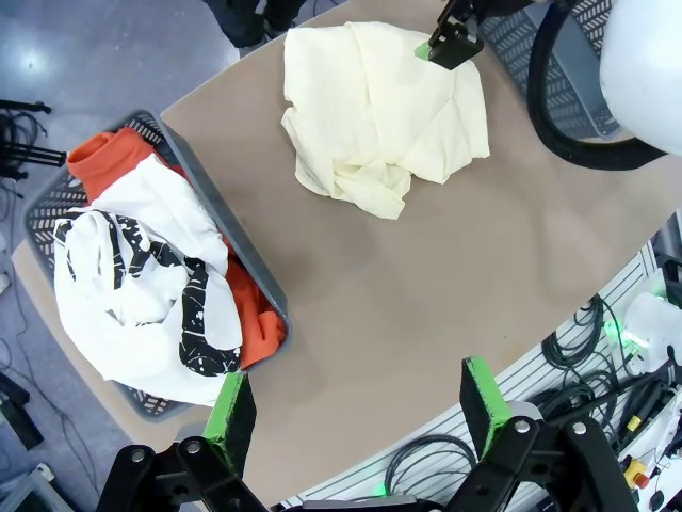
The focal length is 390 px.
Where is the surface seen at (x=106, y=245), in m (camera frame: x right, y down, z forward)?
(-0.217, -0.011, 0.315)

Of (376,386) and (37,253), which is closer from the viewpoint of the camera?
(37,253)

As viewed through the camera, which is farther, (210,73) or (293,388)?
(210,73)

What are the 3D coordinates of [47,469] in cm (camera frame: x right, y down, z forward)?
(-153.0, 111.6, 137.1)

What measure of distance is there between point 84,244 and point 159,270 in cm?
8.1

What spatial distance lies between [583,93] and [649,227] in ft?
0.927

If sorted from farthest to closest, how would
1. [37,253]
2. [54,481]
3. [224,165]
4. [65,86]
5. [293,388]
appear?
[54,481] > [65,86] > [293,388] > [224,165] > [37,253]

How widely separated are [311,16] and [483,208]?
1169mm

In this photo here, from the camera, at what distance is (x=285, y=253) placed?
19.83 inches

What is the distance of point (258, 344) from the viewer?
1.209 feet

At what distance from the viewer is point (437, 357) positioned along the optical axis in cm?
54.3

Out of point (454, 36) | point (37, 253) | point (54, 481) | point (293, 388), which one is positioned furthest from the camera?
point (54, 481)

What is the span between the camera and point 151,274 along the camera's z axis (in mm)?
340

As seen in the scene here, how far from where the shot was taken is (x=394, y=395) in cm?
54.6

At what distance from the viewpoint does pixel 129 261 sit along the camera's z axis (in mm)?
331

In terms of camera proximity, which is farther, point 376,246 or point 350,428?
point 350,428

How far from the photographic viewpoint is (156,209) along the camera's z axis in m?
0.365

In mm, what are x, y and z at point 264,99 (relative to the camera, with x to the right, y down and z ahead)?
(-97, -207, 474)

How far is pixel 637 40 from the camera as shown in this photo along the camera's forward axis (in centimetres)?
12.8

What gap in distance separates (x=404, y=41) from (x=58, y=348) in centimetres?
174.2

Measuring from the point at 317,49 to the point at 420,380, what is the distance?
47.0 cm

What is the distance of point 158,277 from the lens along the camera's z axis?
34.1 centimetres

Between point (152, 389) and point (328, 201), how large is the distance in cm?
31.2
